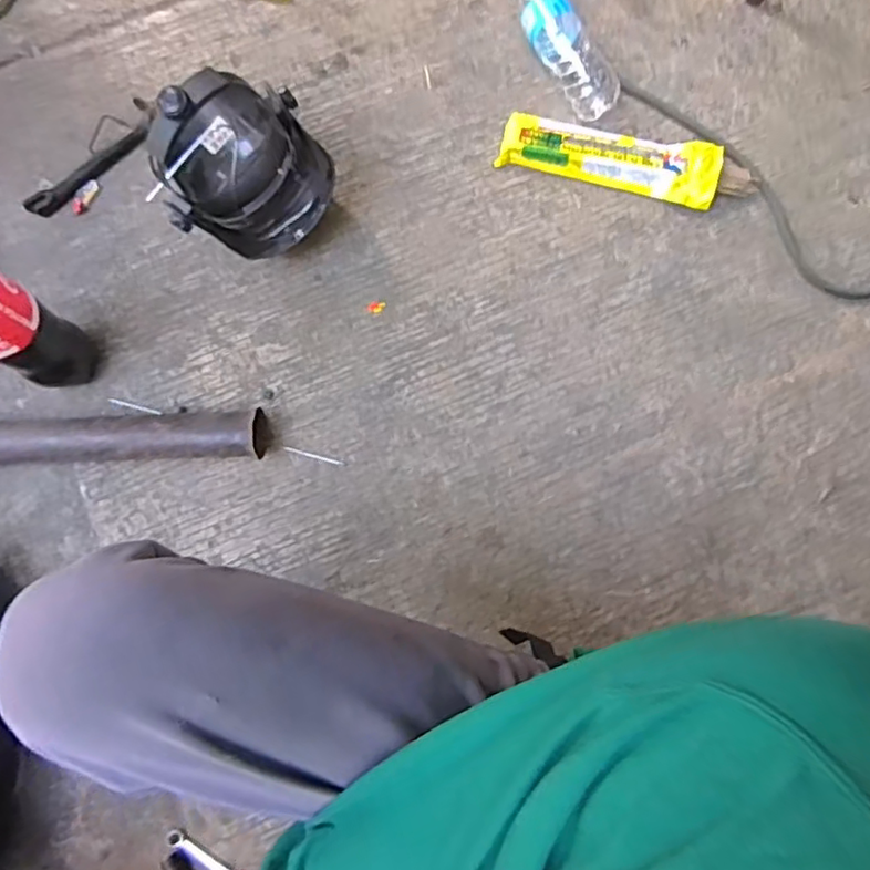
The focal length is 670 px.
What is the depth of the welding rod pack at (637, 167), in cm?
99.6
